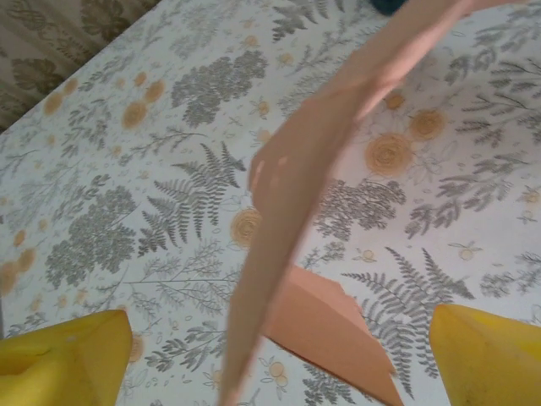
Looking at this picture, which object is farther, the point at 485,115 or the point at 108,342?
the point at 485,115

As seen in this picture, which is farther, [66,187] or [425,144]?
[66,187]

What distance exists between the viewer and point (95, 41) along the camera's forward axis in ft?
1.653

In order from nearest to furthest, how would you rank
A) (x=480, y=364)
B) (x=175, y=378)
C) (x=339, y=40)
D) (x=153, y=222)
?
(x=480, y=364) → (x=175, y=378) → (x=339, y=40) → (x=153, y=222)

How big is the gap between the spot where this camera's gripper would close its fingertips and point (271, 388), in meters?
0.222

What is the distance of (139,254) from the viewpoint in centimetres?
36.9

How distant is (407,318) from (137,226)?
0.297m

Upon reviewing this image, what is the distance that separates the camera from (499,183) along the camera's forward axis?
257 mm

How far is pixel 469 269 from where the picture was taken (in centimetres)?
24.9

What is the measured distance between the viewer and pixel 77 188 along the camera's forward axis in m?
0.437

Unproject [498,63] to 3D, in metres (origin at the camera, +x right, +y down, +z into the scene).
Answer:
(0.194, -0.121, 0.281)

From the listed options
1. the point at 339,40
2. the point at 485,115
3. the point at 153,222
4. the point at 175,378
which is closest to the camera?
the point at 485,115

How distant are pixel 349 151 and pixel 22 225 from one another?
45.8 centimetres

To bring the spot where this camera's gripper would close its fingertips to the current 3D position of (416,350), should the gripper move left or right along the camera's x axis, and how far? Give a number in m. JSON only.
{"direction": "right", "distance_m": 0.107}

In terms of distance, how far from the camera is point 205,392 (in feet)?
0.981

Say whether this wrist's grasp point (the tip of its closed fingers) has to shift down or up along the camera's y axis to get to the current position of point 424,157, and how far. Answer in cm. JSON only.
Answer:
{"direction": "up", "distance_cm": 7.4}

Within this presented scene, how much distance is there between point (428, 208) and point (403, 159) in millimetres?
48

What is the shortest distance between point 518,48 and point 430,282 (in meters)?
0.214

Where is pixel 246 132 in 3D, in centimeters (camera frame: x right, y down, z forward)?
(-2.9, -7.8, 36.0)

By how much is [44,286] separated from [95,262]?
0.282 feet

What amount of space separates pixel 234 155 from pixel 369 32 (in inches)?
7.43

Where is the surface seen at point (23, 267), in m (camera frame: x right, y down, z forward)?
(-0.334, 0.086, 0.435)

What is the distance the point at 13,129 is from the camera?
53.2 cm

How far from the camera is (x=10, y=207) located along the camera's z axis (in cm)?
48.0

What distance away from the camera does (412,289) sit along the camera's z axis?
10.22 inches

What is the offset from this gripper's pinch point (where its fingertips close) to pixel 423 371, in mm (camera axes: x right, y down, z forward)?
(110, 91, 149)

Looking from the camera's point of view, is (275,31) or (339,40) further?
(275,31)
